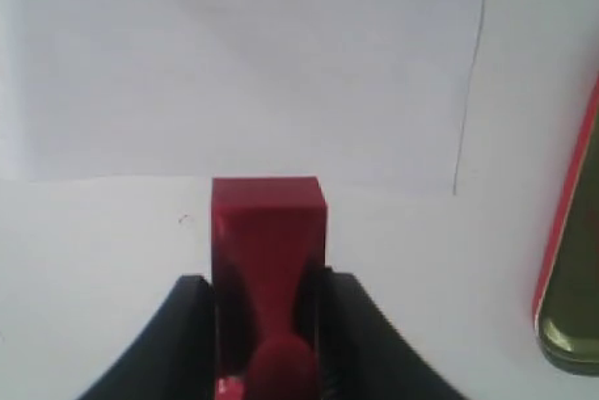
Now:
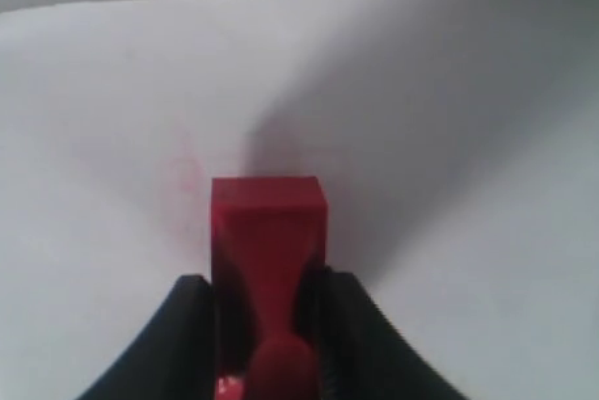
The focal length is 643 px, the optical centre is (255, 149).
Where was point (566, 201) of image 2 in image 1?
[452, 16]
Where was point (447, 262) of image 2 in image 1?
[368, 55]
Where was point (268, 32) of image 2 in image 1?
out of view
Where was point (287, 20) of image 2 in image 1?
out of view
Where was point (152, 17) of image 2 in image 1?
out of view
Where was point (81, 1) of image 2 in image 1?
out of view
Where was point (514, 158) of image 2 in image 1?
out of view
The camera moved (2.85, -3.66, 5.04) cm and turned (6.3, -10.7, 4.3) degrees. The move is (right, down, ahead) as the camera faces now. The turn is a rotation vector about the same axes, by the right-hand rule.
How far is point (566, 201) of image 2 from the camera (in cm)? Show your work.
Match in image 1: (452, 16)
Lens distortion: small
With the camera's turn undone = (452, 16) rotated by (-6.3, 10.7, -4.3) degrees = (579, 61)
Parallax in y = 61 - 201 = -140 px
Pixels from centre = 61 - 149 = -88 px
Depth = (focal length * move down - pixels from centre * move ahead) / parallax = (643 * (-3.66) - (-88) * 5.04) / (-140) = (-2353.38 - (-443.52)) / (-140) = -1909.86 / (-140) = 13.6 cm
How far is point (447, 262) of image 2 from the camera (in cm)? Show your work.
Match in image 1: (368, 55)
Lens distortion: small
With the camera's turn undone = (368, 55) rotated by (-6.3, 10.7, -4.3) degrees = (490, 110)
Parallax in y = 110 - 262 = -152 px
Pixels from centre = 110 - 149 = -39 px
Depth = (focal length * move down - pixels from centre * move ahead) / parallax = (643 * (-3.66) - (-39) * 5.04) / (-152) = (-2353.38 - (-196.56)) / (-152) = -2156.82 / (-152) = 14.2 cm
